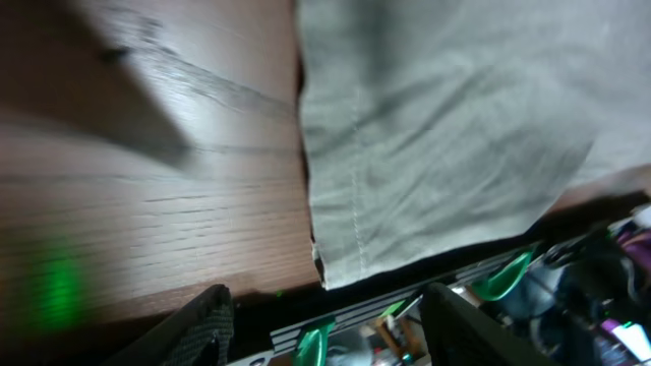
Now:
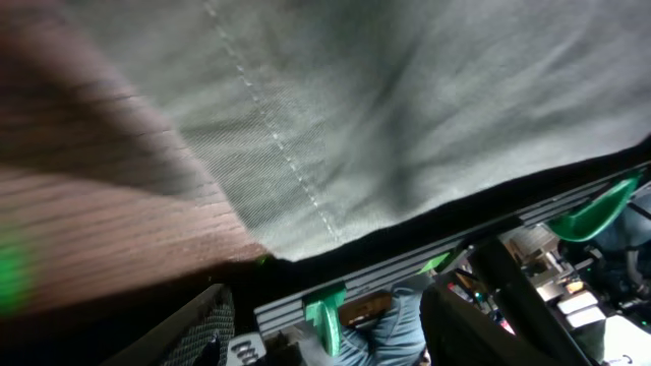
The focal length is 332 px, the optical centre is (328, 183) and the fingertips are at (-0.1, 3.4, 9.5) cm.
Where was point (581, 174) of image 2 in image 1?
[496, 248]
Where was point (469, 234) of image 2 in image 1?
[422, 285]
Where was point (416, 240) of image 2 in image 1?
[388, 287]
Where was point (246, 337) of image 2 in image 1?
[262, 354]
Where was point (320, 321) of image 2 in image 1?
[307, 351]
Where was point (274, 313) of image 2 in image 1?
[283, 337]
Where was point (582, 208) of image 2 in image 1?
[496, 274]
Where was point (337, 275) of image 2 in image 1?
[329, 310]
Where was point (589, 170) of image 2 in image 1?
[501, 245]
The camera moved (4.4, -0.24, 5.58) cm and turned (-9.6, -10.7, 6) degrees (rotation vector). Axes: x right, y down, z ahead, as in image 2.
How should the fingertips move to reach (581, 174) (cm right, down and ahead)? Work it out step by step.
In image 1: (496, 248)
Lens distortion: small
Corrected for the turn = (496, 248) rotated by (9.6, 10.7, -6) degrees = (583, 173)
Disparity in x = 583 - 581 = 2 px, too small to triangulate
Estimated depth: about 21.0 cm
Right of the camera: about 16.3 cm
Down from the camera: about -0.6 cm
Offset = (right, down, depth) - fingertips = (16.3, -0.6, 21.0) - (-0.1, 3.4, 9.5) = (16.4, -4.0, 11.5) cm
Between the fingers? no
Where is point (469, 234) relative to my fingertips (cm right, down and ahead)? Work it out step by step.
In image 1: (422, 285)
Lens distortion: small
Corrected for the turn = (422, 285) rotated by (9.6, 10.7, -6) degrees = (497, 218)
Disparity in x = 497 - 469 = 28 px
Pixels from centre = 497 - 328 = 169 px
Depth = (focal length * move right - pixels from centre * move ahead) / disparity = (332 * 4.4 - 169 * 5.58) / 28 = (1460.8 - 943.02) / 28 = 517.78 / 28 = 18.5 cm
Right of the camera = (x - centre x) * depth / focal length = (469 - 328) * 18.5 / 332 = 7.9 cm
Down from the camera = (y - centre y) * depth / focal length = (234 - 183) * 18.5 / 332 = 2.8 cm
Offset = (right, down, depth) - fingertips = (7.9, 2.8, 18.5) - (-0.1, 3.4, 9.5) = (8.0, -0.6, 9.0) cm
Between the fingers? no
